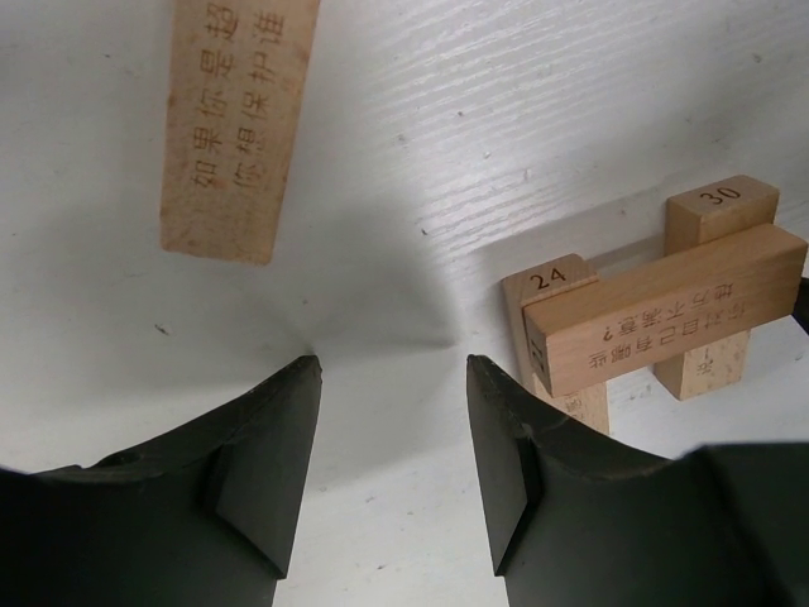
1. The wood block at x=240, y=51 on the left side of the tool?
yes
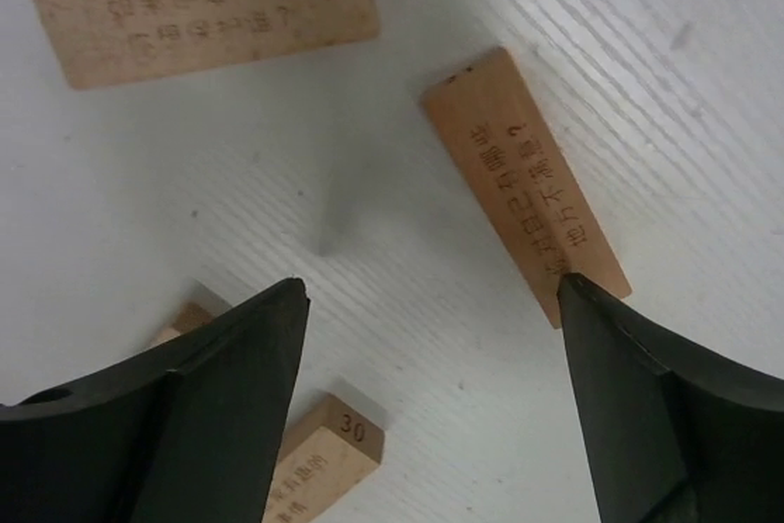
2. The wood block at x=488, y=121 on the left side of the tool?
no
